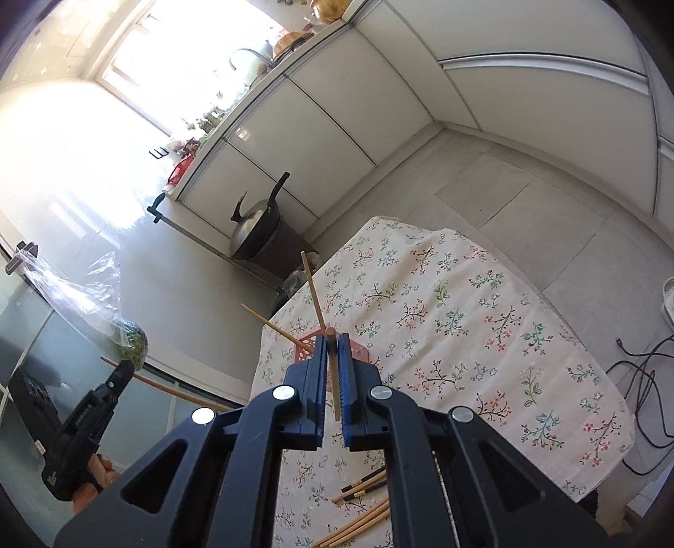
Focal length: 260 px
the small bench at (485, 337) depth estimate = 28.6 cm
range the spot at (407, 403) to the small bench at (485, 337) = 27.6 cm
nearest to cam (the spot at (398, 315)|the spot at (407, 403)) = The spot at (407, 403)
more distant: the spot at (371, 216) or the spot at (137, 361) = The spot at (371, 216)
which farther the spot at (448, 326) or the spot at (391, 164) = The spot at (391, 164)
distance from camera to the spot at (177, 333) = 70.9 cm
3D distance between the spot at (137, 361) and the spot at (391, 164) = 130.0 cm
